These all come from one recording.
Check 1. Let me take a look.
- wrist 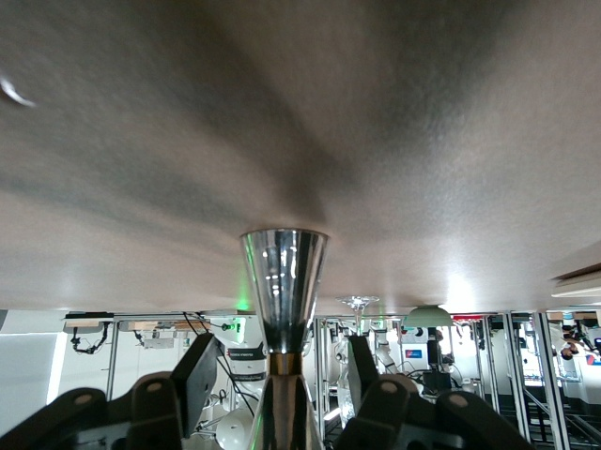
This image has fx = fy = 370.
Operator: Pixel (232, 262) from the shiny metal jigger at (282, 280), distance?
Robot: About 76 millimetres
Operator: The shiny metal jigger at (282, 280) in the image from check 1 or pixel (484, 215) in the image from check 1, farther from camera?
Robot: The shiny metal jigger at (282, 280) in the image from check 1
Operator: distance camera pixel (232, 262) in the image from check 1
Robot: About 219 millimetres
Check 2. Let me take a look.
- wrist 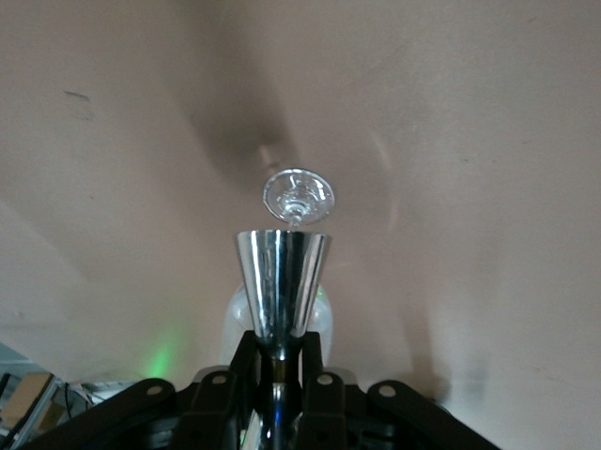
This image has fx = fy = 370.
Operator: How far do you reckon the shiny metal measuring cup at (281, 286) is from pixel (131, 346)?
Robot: About 603 millimetres
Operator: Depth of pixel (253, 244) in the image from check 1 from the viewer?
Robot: About 152 millimetres
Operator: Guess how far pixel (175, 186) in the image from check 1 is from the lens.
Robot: About 95 millimetres
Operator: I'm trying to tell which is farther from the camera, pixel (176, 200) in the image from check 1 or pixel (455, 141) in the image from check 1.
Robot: Pixel (176, 200) in the image from check 1
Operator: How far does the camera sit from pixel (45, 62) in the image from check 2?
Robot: About 284 millimetres
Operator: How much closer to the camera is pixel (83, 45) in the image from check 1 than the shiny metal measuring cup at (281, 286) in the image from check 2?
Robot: 88 millimetres
